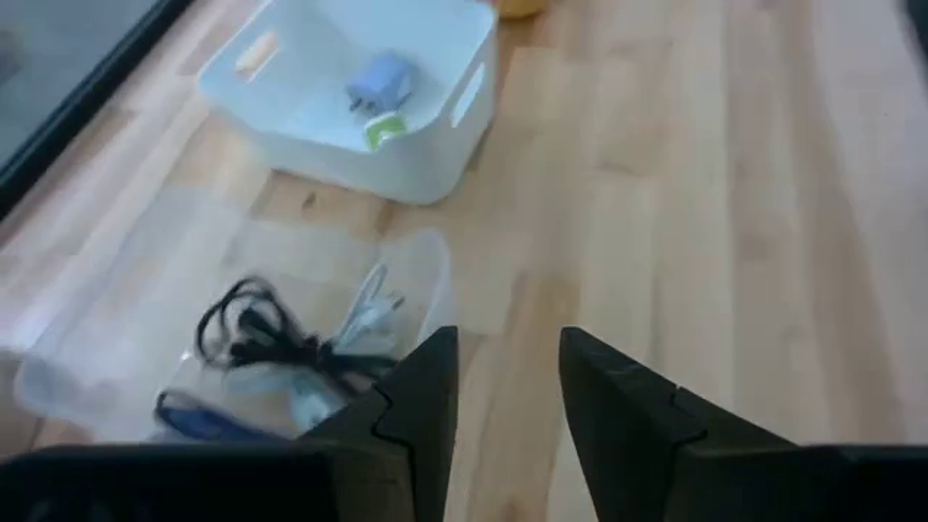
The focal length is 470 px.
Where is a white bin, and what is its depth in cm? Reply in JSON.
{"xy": [284, 102], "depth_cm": 39.8}
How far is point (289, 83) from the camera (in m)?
0.40
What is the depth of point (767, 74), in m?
0.38
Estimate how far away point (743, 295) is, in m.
0.29
